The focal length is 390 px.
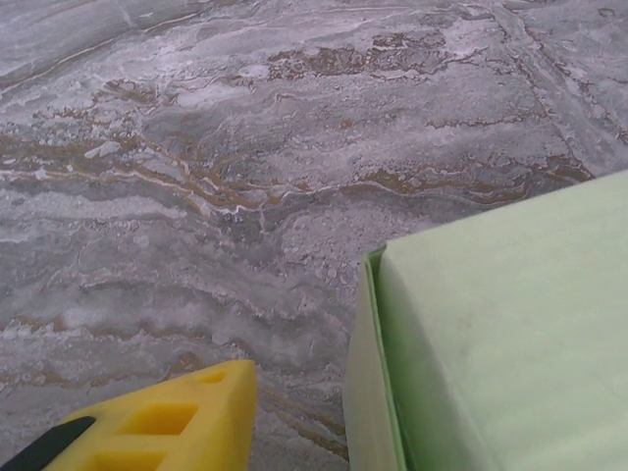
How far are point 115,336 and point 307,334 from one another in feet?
0.236

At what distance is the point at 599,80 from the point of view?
0.241 metres

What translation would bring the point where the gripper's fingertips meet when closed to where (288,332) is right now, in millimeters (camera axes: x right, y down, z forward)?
(-13, 2, 55)

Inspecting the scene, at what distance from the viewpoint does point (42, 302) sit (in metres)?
0.147

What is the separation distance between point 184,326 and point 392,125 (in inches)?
5.72

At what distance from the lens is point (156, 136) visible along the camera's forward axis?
193 mm

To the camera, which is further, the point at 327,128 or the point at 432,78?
the point at 432,78

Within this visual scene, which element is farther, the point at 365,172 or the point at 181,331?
the point at 365,172

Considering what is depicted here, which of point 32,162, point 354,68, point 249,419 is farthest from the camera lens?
point 354,68

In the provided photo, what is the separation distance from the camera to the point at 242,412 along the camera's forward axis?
0.082 meters

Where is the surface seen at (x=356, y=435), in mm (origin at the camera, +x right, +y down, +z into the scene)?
(11, 56, 107)

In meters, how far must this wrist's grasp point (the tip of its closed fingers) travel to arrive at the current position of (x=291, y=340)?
0.055

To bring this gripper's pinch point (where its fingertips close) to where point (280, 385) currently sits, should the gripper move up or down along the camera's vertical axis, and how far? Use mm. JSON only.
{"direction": "down", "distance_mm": 18}

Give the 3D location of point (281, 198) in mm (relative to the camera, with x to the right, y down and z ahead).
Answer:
(-17, -17, 179)

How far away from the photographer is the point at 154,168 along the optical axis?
183mm

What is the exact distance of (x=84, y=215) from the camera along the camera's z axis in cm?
16.8

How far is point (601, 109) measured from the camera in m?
0.227

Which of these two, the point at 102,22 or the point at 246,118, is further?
the point at 102,22

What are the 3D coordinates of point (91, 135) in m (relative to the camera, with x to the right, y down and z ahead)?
(-0.113, -0.050, 0.190)

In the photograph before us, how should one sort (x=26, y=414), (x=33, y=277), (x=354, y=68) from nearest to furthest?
(x=26, y=414)
(x=33, y=277)
(x=354, y=68)

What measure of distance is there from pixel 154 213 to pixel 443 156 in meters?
0.144

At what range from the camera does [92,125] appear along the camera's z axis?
194 millimetres

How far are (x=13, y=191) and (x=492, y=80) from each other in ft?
0.860

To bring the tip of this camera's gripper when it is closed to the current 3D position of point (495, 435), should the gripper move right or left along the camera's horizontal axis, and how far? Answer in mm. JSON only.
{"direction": "right", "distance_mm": 24}

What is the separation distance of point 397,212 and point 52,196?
6.17 inches

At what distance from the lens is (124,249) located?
0.527ft

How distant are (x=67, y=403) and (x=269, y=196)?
110 mm
